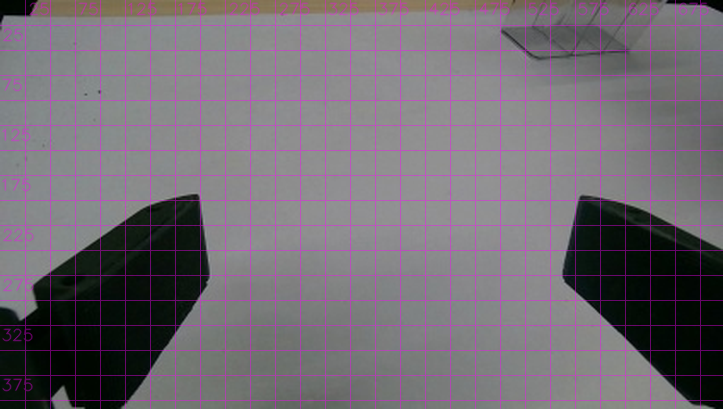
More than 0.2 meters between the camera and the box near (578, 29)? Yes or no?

Yes

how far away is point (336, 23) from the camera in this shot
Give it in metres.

0.328 meters

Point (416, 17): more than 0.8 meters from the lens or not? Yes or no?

No

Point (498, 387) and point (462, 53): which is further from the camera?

Point (462, 53)

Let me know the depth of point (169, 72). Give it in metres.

0.249 meters

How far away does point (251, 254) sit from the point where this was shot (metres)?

0.172 meters

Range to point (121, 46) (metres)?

0.261 meters

